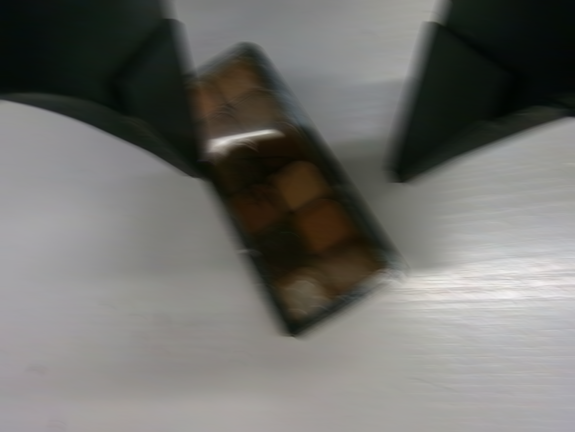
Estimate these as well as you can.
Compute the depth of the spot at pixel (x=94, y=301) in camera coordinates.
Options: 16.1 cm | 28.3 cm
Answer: 16.1 cm
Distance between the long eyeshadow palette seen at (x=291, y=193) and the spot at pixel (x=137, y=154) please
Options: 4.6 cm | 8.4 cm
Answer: 8.4 cm
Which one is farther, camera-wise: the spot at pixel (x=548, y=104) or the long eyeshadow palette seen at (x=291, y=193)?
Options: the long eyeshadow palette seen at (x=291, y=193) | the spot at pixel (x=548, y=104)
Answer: the long eyeshadow palette seen at (x=291, y=193)
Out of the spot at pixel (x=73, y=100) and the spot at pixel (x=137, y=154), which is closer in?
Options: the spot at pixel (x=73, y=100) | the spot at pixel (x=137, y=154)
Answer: the spot at pixel (x=73, y=100)
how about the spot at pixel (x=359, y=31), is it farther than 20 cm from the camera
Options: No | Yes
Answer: No
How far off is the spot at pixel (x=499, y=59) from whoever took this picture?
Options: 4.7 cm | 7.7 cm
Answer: 7.7 cm
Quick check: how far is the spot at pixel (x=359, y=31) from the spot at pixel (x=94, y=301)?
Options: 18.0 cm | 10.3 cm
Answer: 18.0 cm
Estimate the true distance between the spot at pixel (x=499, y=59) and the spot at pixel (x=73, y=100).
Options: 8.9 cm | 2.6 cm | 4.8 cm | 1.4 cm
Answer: 8.9 cm
